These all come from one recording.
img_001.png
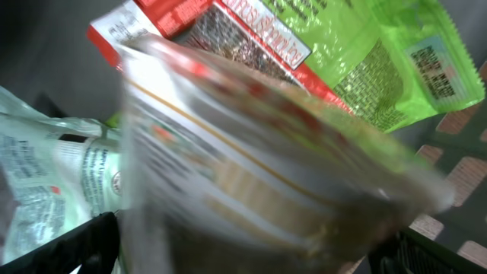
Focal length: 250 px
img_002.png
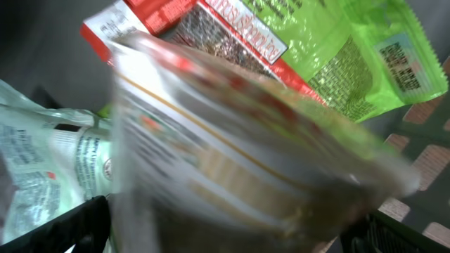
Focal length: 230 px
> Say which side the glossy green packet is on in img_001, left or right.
Right
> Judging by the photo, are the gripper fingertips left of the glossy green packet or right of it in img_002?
Left
